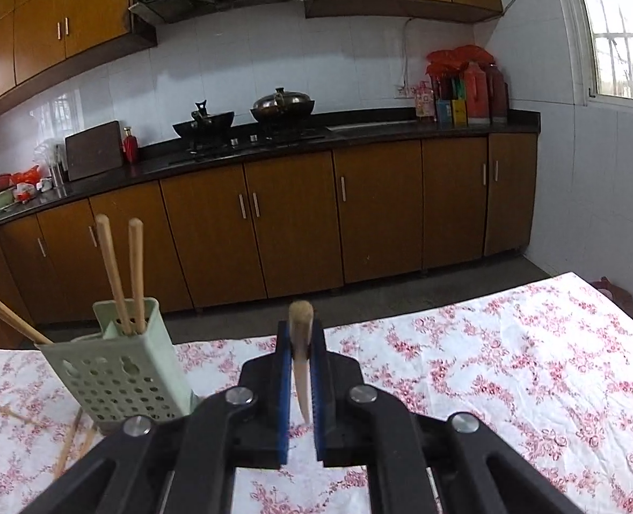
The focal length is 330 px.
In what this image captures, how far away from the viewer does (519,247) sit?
175.1 centimetres

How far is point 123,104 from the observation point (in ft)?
5.117

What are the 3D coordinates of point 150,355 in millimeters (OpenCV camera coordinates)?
(-139, 84, 243)

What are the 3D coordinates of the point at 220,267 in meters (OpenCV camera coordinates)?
(-0.439, 0.049, 1.470)

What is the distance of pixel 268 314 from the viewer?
1554 mm

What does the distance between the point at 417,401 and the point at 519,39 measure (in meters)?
1.938

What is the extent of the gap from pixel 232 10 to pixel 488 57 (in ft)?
4.961

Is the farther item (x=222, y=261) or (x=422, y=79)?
(x=422, y=79)

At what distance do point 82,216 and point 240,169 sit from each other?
79.9 cm

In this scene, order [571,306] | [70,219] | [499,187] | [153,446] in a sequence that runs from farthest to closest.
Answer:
1. [499,187]
2. [70,219]
3. [571,306]
4. [153,446]

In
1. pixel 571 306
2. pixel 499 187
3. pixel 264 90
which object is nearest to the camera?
pixel 571 306

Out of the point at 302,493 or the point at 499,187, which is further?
the point at 499,187

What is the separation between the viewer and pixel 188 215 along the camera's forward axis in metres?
1.345

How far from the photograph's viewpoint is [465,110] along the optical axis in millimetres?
1601

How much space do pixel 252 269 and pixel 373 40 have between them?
58.32 inches

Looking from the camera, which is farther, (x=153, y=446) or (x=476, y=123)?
(x=476, y=123)

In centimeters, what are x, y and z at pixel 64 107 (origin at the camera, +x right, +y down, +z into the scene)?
(-158.7, -95.2, 147.6)

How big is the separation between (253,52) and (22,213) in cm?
153.2

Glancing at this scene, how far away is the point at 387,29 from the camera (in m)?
1.596

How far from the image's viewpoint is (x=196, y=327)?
1503mm

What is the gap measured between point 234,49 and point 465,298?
1.796 metres

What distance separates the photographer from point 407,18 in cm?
157.2

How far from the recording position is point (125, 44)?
4.083 feet
